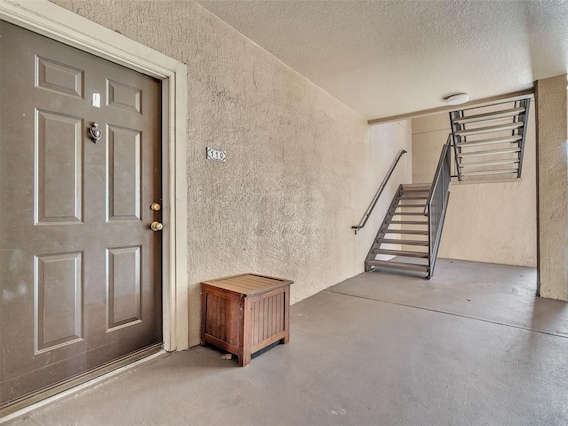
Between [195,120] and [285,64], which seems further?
[285,64]

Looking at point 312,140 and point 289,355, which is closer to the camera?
point 289,355

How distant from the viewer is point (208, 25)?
225 cm

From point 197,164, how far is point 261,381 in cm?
152

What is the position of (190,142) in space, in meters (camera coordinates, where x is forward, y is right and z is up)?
(2.11, -0.68, 0.52)

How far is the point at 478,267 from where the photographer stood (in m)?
5.09

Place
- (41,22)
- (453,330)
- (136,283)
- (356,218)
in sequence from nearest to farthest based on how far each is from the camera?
(41,22)
(136,283)
(453,330)
(356,218)

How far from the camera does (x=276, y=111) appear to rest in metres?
2.94

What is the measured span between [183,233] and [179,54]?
4.20ft

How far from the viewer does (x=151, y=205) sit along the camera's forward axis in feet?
6.62

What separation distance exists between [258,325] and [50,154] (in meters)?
1.62

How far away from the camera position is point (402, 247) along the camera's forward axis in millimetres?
6341

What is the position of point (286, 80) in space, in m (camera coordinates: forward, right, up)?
(3.07, 0.03, 1.41)

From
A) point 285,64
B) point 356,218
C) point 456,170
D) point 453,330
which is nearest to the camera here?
point 453,330

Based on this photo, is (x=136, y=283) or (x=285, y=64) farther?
(x=285, y=64)

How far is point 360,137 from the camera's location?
15.2ft

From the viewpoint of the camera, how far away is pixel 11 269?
57.3 inches

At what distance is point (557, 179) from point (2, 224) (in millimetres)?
4921

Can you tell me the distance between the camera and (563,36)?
2485 mm

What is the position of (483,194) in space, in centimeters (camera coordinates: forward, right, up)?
(561, 389, 36)

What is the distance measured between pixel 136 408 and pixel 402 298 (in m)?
2.85

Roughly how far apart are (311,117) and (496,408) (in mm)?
3034

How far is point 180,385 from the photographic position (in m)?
1.68
